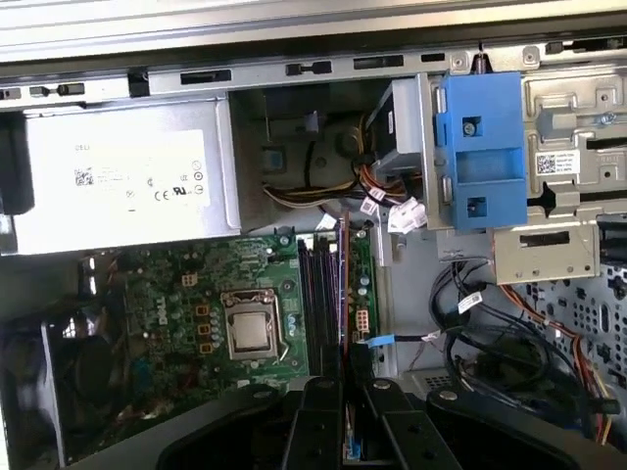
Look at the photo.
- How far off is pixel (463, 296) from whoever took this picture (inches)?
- 14.2in
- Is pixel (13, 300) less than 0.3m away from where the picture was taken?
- yep
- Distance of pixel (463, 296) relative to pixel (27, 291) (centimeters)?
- 34.4cm
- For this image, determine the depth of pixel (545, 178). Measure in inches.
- 8.5in
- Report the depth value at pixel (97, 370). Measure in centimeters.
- 27.4cm
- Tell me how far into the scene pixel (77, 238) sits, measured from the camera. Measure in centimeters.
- 22.0cm
